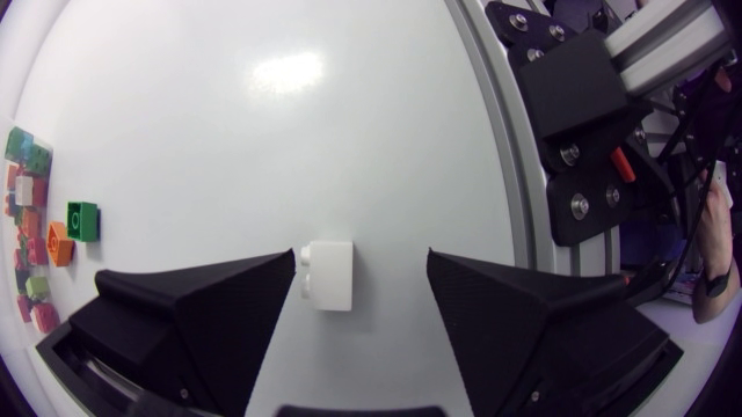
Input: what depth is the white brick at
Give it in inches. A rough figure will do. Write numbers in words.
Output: four inches
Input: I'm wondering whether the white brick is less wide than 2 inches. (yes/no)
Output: yes
